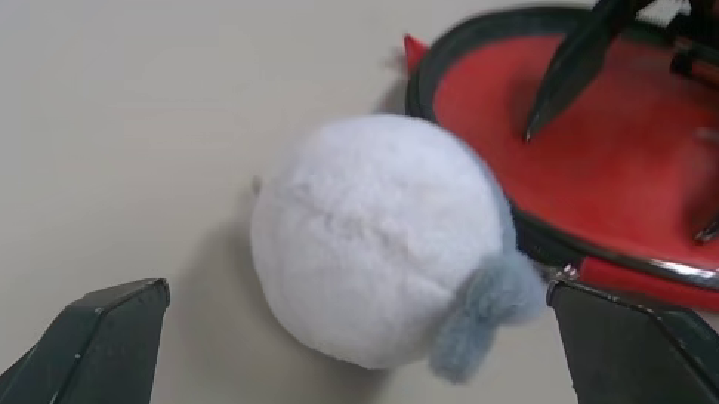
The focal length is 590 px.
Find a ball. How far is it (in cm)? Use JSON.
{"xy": [377, 238], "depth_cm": 14.1}
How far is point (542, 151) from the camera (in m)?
0.246
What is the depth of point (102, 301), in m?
0.082
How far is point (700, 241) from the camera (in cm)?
21.0
